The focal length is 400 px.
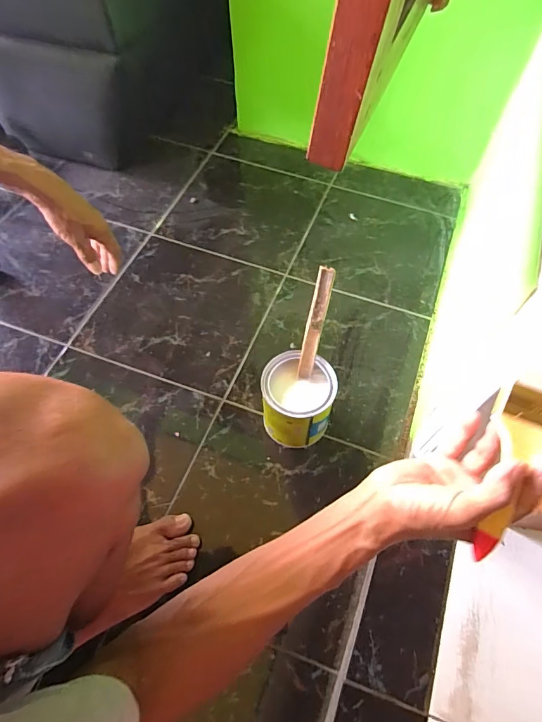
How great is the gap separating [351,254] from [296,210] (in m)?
0.170

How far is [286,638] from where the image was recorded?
49.6 centimetres

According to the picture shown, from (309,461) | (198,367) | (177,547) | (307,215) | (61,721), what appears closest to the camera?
(61,721)

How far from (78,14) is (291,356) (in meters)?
0.694

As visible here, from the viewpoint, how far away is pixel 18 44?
839 mm

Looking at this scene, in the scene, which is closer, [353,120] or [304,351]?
[353,120]

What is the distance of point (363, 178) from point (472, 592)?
0.874 m

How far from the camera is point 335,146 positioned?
0.960ft

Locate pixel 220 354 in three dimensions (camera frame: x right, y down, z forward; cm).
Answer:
(-8.6, -0.8, 72.9)

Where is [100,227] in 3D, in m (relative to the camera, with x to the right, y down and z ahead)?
(-0.234, -0.182, 0.598)

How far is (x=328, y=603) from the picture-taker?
20.15 inches

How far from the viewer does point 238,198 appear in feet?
3.132

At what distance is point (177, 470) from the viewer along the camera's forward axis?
62.0 cm

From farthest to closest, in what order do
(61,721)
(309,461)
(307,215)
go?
(307,215), (309,461), (61,721)

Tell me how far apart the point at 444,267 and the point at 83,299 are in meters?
0.724

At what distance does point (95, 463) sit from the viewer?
0.198 metres

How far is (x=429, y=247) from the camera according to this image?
85.9 centimetres

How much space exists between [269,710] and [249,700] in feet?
0.090

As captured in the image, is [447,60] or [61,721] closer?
[61,721]

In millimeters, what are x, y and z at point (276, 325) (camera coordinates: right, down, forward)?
(13, -63, 761)

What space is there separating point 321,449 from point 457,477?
1.051 feet

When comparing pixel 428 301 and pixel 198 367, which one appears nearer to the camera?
pixel 198 367

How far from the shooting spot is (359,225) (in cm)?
89.3
